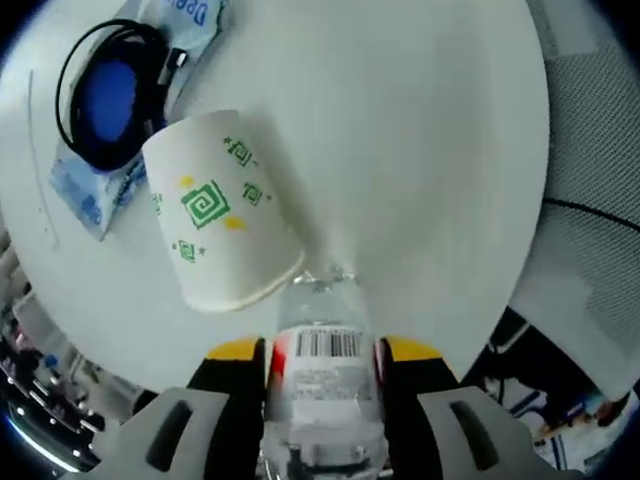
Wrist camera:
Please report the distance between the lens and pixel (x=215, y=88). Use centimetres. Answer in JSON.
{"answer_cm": 10.3}
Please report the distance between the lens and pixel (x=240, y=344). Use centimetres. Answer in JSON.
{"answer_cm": 9.4}
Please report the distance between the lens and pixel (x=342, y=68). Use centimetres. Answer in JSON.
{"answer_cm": 9.9}
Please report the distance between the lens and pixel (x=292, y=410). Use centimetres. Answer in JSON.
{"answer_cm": 6.6}
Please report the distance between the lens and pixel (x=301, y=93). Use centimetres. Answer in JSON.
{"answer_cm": 10.7}
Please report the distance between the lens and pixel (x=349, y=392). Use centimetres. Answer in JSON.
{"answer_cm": 7.1}
